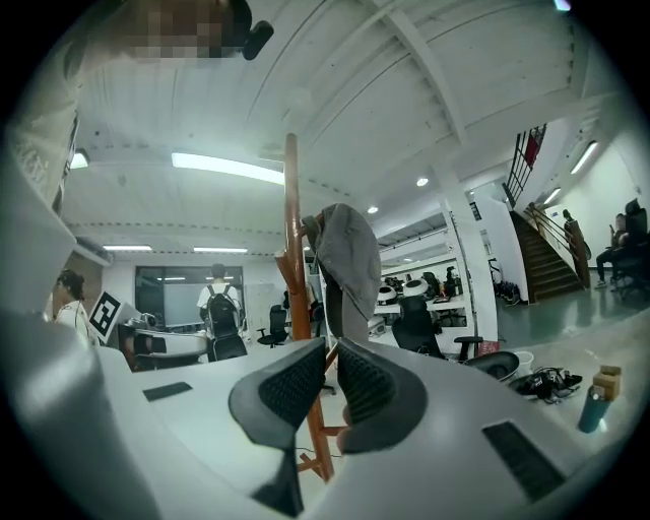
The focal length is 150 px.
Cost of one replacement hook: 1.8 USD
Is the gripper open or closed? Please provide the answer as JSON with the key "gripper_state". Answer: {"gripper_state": "open"}
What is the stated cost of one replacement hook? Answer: The stated cost of one replacement hook is 1.8 USD.
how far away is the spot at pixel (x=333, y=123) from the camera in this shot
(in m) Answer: About 1.23 m.
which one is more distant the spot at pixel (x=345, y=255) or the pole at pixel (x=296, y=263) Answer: The pole.
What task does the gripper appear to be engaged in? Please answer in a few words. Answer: Handling clothing at a coat stand
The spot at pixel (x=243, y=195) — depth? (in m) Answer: About 2.10 m.
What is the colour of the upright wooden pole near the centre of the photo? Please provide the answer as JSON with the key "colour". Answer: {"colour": "brown"}
